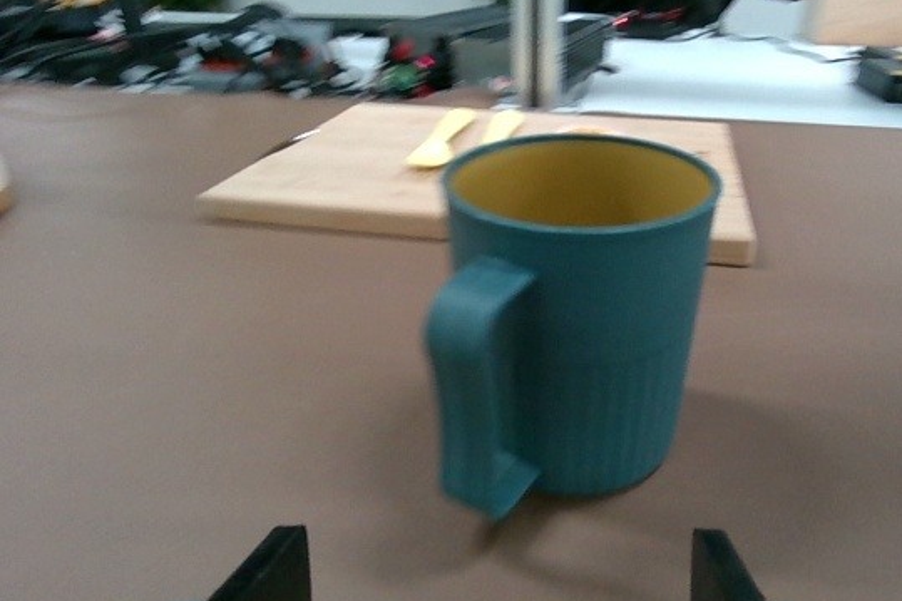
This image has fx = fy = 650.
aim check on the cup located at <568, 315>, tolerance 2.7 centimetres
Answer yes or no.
no
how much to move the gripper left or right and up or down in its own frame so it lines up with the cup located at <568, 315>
right by 1.7 centimetres and up by 6.3 centimetres
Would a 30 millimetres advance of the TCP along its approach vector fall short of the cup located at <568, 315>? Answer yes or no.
no
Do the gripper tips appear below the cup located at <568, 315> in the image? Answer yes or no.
yes
